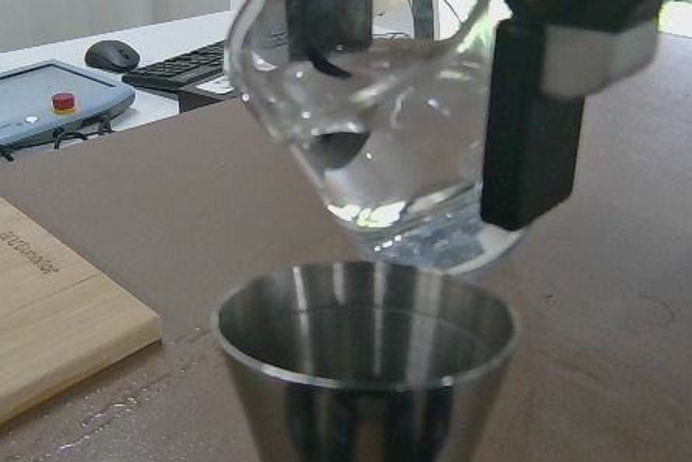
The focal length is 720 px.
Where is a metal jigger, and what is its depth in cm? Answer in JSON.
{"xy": [366, 364], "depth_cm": 13.3}
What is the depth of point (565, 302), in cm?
47.3
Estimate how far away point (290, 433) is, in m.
0.10
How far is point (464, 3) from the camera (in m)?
0.13
